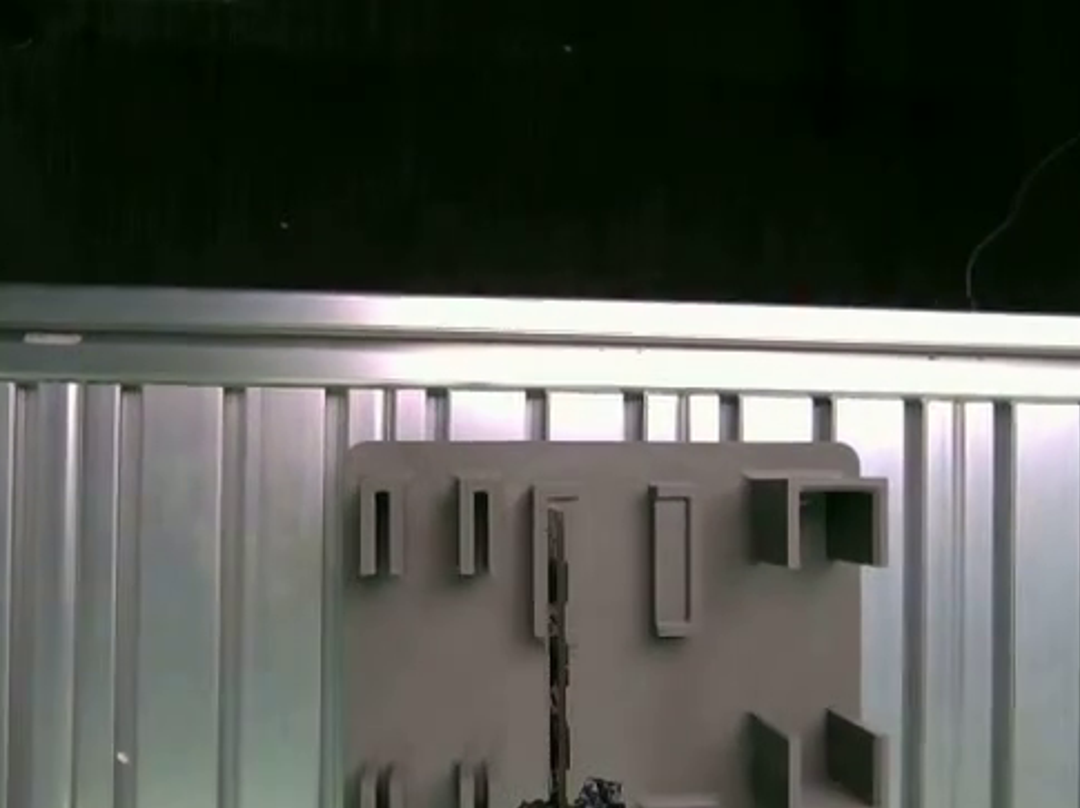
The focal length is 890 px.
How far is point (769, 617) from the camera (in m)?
0.353
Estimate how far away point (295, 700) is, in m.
0.345
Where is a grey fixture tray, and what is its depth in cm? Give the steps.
Position in the image: (713, 553)
Opposite edges: (346, 681), (858, 681)
Size in the image = 858 - 346 = 512 px
True size ≈ 20.5 cm
Distance from the camera = focal length × true size / size in the image = 890 × 20.5 / 512 = 35.6 cm
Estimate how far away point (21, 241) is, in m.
1.104
